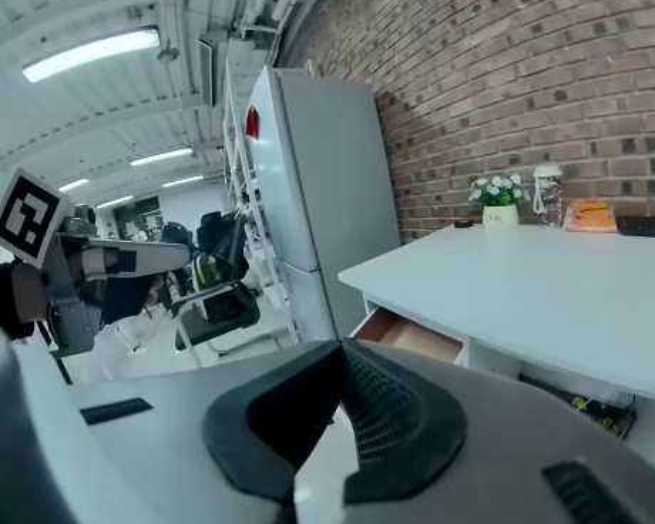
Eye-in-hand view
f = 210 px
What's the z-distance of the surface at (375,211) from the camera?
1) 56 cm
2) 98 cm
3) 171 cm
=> 2) 98 cm
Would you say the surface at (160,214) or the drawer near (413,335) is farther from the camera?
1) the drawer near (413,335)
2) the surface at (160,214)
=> 2) the surface at (160,214)
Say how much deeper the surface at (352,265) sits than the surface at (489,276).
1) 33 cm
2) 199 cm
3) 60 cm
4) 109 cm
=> 3) 60 cm
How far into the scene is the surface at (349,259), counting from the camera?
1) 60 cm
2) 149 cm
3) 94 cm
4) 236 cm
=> 3) 94 cm
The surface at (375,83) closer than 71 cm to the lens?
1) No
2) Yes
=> 1) No
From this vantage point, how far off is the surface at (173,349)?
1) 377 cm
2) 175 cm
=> 2) 175 cm
